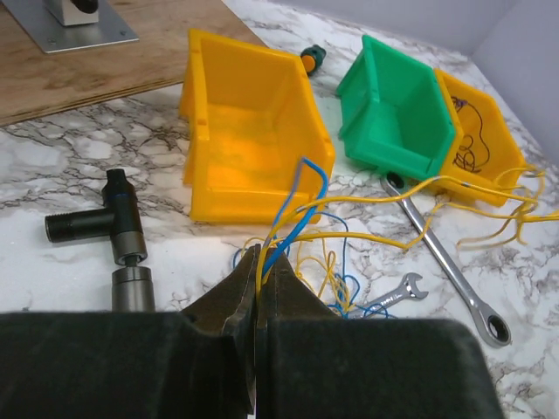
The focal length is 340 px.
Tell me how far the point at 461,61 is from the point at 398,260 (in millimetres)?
658

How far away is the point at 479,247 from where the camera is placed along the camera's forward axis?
1.453 feet

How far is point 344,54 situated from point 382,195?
298mm

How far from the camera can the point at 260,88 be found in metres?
0.38

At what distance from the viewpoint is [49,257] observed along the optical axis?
0.795 feet

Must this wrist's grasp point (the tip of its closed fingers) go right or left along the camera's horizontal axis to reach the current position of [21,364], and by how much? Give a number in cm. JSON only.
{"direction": "left", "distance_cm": 1.7}

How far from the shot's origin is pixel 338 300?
31.5 centimetres

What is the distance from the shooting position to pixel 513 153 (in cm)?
46.1

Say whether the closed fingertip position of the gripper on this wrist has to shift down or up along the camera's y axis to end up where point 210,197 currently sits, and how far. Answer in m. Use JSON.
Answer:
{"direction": "up", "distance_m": 0.031}

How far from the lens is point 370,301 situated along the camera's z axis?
12.99 inches

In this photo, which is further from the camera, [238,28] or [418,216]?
[238,28]

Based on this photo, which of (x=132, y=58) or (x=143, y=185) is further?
(x=132, y=58)

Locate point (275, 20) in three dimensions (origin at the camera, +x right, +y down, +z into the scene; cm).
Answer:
(-1.0, -31.5, 55.3)

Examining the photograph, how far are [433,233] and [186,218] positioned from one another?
288 mm

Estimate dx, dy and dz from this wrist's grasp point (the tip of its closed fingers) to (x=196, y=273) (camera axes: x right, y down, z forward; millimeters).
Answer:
(-63, 30, 129)

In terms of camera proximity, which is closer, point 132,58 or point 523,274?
point 132,58

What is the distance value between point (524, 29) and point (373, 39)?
0.53 m

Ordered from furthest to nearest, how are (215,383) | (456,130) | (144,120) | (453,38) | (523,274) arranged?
(453,38), (523,274), (456,130), (144,120), (215,383)

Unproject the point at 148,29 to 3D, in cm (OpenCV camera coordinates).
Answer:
(-15.7, -21.7, 39.8)

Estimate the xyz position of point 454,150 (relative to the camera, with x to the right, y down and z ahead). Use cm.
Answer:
(21.3, -7.8, 42.0)

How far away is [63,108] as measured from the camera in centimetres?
30.6

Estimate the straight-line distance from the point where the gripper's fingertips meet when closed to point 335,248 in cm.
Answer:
20.9

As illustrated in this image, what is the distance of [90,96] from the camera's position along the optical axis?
1.041ft

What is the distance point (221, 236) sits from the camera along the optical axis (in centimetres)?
30.5

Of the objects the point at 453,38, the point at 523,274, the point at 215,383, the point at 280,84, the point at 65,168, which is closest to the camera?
the point at 215,383

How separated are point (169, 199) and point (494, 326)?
0.37 meters

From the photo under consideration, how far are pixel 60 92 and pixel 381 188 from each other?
0.36 metres
